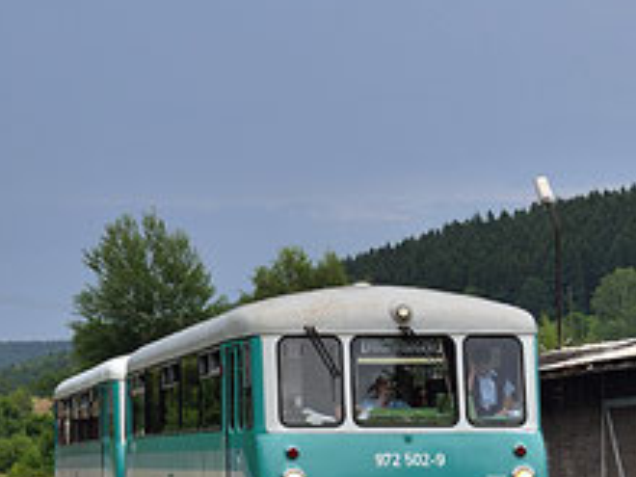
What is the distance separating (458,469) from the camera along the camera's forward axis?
14378mm

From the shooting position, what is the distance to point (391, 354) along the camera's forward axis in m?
14.7

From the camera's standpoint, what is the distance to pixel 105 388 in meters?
22.8

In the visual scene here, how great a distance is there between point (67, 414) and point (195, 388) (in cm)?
1097

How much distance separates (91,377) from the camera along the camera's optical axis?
80.1ft

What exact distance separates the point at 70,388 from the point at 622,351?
31.4ft

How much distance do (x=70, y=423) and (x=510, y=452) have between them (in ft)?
45.8

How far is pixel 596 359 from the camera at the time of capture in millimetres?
23275

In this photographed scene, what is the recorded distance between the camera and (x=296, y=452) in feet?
46.0

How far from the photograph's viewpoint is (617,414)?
2440 cm

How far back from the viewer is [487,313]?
592 inches

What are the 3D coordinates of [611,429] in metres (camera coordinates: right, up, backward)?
(4.67, -3.07, -24.52)

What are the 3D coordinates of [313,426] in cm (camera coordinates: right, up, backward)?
(-4, -178, -1422)

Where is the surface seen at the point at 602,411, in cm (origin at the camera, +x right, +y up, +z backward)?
(460, -283, -2486)

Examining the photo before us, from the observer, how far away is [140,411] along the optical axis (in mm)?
20321
